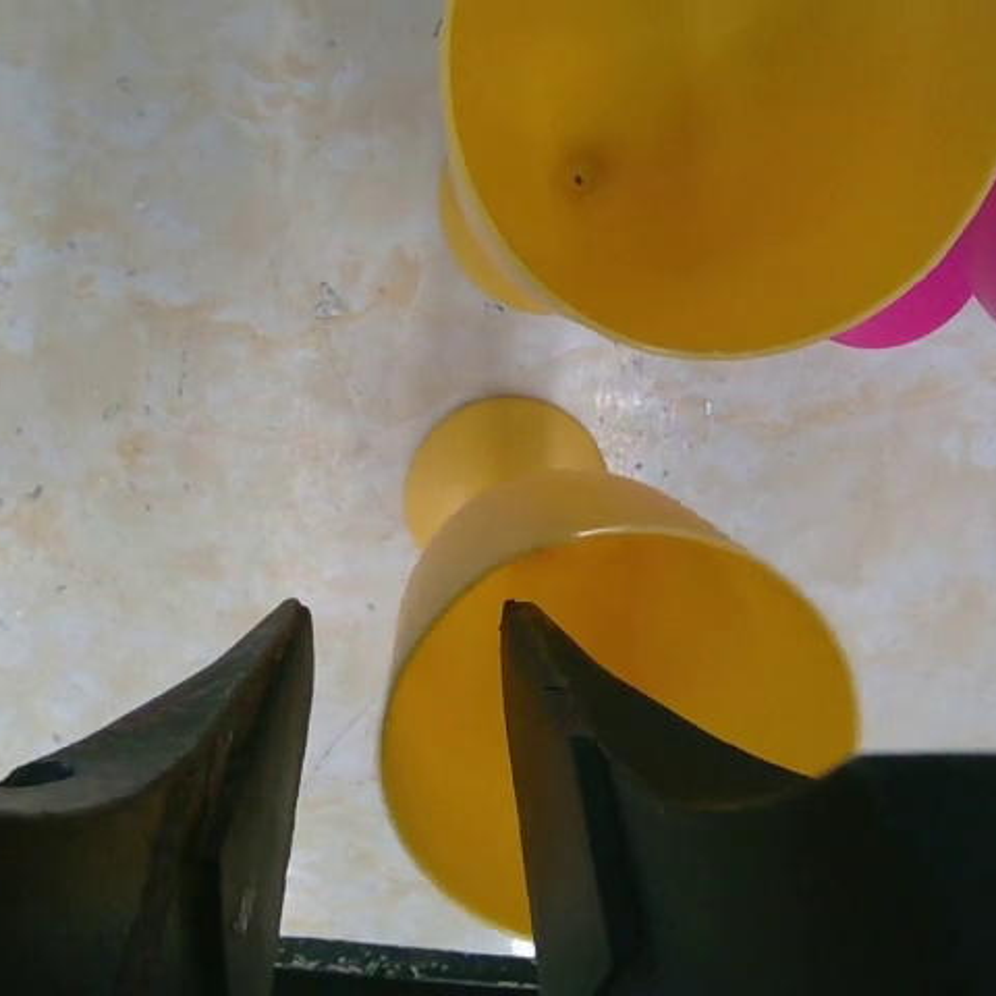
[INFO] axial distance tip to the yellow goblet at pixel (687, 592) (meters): 0.026
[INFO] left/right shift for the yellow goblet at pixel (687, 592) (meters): right by 0.064
